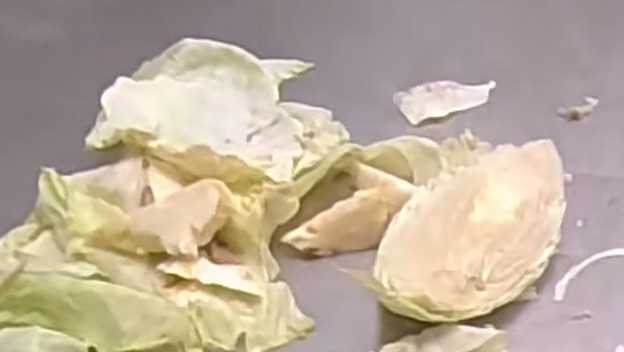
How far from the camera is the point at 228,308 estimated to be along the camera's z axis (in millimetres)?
488

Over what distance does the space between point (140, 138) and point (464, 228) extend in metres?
0.199

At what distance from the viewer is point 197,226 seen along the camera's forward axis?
49.0 centimetres

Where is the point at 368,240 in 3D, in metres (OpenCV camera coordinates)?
(0.033, 0.037, 0.529)

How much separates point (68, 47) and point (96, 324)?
0.327 meters

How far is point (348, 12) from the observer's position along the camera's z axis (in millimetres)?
736

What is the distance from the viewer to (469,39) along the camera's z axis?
0.701 metres

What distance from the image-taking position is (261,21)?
2.381 ft

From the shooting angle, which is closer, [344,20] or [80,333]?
[80,333]

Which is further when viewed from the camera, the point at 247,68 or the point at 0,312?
the point at 247,68

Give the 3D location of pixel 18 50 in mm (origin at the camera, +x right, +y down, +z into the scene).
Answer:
(-217, -94, 732)

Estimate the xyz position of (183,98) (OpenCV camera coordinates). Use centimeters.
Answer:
(-8.7, -5.4, 65.6)

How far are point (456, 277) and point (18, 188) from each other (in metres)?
0.285

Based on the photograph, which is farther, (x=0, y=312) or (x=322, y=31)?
(x=322, y=31)

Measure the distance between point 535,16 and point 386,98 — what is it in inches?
6.43

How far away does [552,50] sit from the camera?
685mm

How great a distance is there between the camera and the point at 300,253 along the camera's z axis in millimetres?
523

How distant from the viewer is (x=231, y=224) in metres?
0.510

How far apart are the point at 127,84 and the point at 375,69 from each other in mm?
173

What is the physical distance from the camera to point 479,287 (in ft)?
1.491

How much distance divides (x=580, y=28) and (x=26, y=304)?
0.452m
